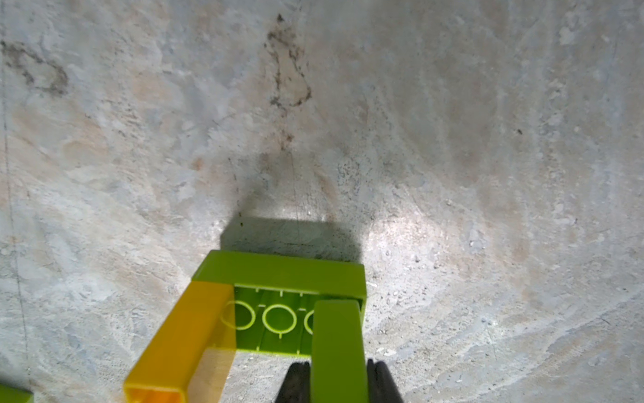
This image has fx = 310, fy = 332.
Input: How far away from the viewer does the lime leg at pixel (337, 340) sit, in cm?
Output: ~8 cm
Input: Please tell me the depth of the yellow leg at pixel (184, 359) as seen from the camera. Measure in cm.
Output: ~9 cm
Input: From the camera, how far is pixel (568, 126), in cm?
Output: ~11 cm
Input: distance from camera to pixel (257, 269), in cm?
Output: ~12 cm
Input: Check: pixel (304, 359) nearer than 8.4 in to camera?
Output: yes
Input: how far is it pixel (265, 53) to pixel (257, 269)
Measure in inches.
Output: ~3 in
